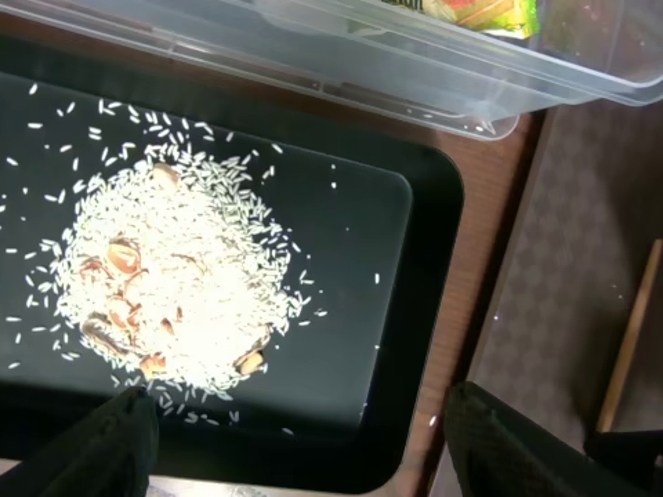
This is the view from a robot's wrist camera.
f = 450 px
Estimate the camera's range to the spot at pixel (329, 366). Answer in centimeters. 27.0 centimetres
I'd like the distance from the camera to the spot at pixel (176, 423). Answer in centimeters. 24.8 centimetres
Next, the distance between the spot at pixel (329, 366) and the spot at pixel (397, 390). Answer in centimeters. 4.1 centimetres
What's farther from the viewpoint: the spot at pixel (397, 390) or the spot at pixel (167, 33)? the spot at pixel (397, 390)
Let me know the depth of the spot at pixel (165, 327). Answer in centimeters. 23.9 centimetres
What depth would a depth sensor at the camera report for the spot at pixel (194, 391)? Answer in centimeters. 25.0 centimetres
For this image, determine the depth of the spot at pixel (29, 84). Answer in centimeters. 21.7 centimetres
